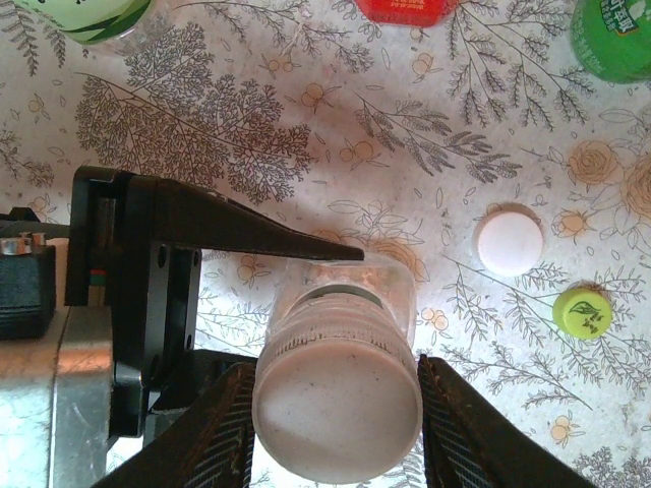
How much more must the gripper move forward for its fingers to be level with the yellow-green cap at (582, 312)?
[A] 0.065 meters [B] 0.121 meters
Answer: B
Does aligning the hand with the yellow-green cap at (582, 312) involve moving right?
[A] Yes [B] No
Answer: A
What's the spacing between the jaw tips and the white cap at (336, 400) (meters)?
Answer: 0.011 meters
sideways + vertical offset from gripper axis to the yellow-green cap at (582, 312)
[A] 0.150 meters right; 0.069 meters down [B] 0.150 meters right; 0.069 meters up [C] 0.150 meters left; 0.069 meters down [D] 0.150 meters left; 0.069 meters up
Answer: A
